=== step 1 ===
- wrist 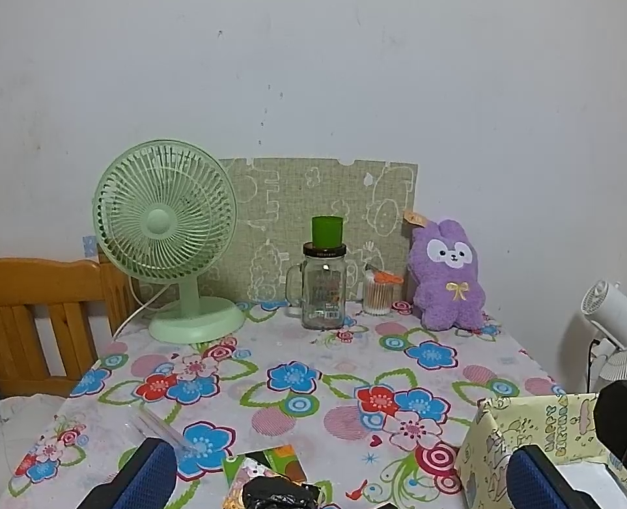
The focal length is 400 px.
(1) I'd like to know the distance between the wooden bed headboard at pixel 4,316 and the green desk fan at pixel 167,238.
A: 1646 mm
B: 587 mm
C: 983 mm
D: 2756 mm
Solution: B: 587 mm
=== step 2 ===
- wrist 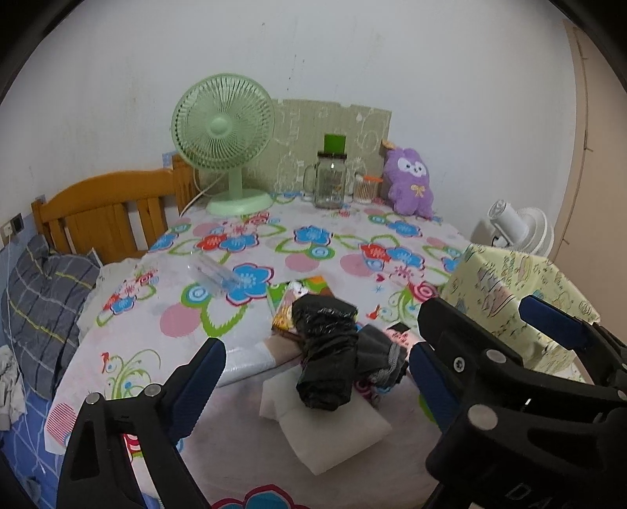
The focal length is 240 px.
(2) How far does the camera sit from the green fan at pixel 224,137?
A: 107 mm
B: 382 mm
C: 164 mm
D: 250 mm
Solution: B: 382 mm
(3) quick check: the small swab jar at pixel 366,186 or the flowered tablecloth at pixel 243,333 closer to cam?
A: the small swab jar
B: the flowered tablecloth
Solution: B: the flowered tablecloth
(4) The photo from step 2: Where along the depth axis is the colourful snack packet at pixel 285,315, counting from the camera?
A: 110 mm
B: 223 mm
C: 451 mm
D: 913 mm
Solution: B: 223 mm
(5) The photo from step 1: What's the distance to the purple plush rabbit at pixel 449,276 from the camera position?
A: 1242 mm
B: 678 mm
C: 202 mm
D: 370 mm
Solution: B: 678 mm
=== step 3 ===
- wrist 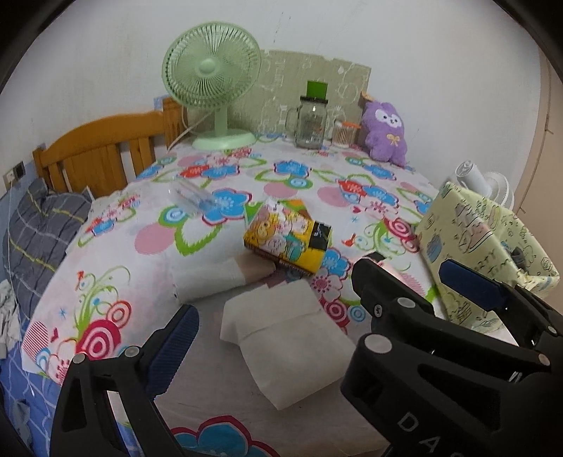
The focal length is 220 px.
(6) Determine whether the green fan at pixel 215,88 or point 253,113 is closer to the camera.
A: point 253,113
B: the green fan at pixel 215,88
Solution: B: the green fan at pixel 215,88
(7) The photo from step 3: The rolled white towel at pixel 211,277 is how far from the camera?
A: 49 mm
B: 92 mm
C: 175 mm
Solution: C: 175 mm
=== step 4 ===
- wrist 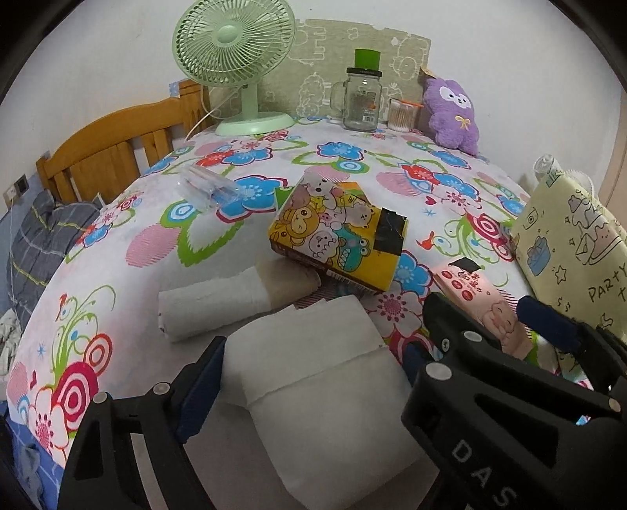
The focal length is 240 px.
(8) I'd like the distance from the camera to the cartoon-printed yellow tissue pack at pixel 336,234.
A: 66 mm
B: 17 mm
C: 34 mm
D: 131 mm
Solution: D: 131 mm
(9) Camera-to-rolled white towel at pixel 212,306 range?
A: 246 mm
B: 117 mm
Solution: B: 117 mm
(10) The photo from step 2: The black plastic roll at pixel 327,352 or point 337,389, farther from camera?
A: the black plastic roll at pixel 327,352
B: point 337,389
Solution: A: the black plastic roll at pixel 327,352
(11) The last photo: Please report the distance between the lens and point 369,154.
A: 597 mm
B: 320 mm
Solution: B: 320 mm
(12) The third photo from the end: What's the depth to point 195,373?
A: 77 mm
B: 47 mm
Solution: A: 77 mm
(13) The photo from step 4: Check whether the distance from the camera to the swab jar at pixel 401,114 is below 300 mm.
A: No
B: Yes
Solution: A: No
